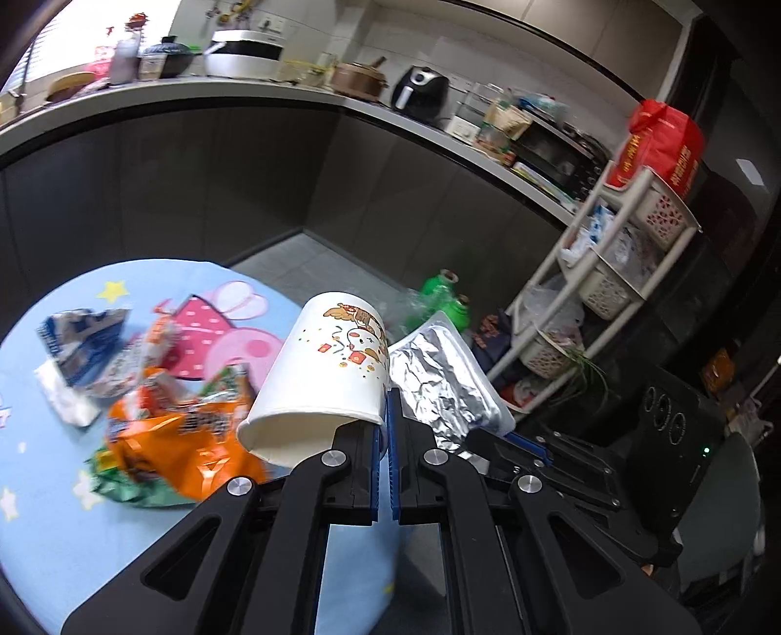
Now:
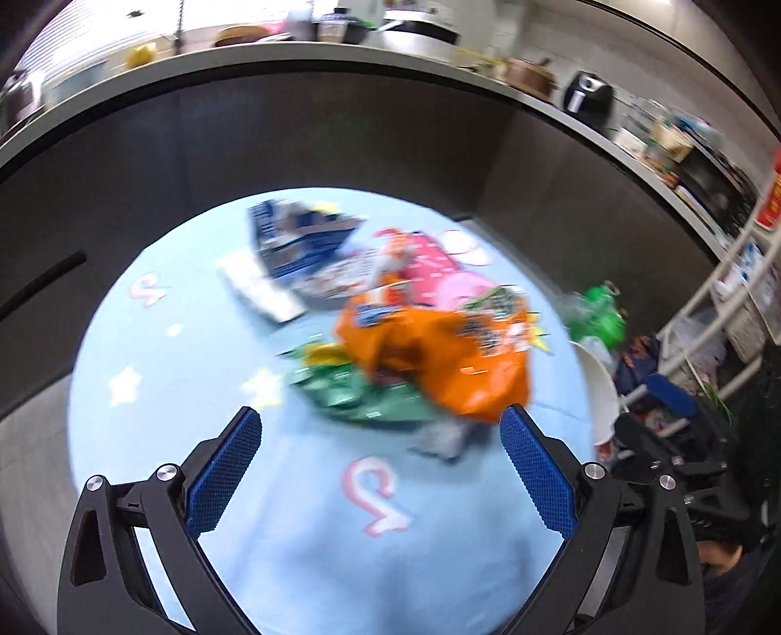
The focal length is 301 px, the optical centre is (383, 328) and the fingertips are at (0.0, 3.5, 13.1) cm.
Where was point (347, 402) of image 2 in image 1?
[133, 497]
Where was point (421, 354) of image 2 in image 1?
[150, 462]
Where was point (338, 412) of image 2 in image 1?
[133, 503]
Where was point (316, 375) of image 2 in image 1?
[104, 481]
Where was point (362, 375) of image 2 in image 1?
[130, 478]
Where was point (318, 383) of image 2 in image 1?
[110, 485]
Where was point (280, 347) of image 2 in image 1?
[86, 451]
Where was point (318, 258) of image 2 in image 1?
[102, 355]
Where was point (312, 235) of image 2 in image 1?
[91, 336]
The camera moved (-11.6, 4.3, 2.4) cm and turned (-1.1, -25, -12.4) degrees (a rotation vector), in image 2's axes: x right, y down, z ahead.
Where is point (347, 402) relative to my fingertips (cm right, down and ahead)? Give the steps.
In image 1: (133, 497)
Lens distortion: too large to triangulate
Estimated depth ≈ 19.9 cm
Right of the camera = (x - centre x) · depth / focal length = (347 - 383) · 19.9 / 301 = -2.4 cm
Down from the camera = (y - centre y) · depth / focal length = (402 - 328) · 19.9 / 301 = 4.9 cm
Offset = (right, down, depth) - fingertips = (-2.4, 4.9, 19.9) - (0.0, 3.5, 13.1) = (-2.4, 1.4, 6.8) cm
Is that point where the fingertips would close? no
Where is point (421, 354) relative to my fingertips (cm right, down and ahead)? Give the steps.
In image 1: (150, 462)
Lens distortion: too large to triangulate
Estimated depth ≈ 17.2 cm
Right of the camera = (x - centre x) · depth / focal length = (421 - 383) · 17.2 / 301 = 2.2 cm
Down from the camera = (y - centre y) · depth / focal length = (354 - 328) · 17.2 / 301 = 1.5 cm
Offset = (right, down, depth) - fingertips = (2.2, 1.5, 17.2) - (0.0, 3.5, 13.1) = (2.2, -2.0, 4.1) cm
Is that point where the fingertips would close? no
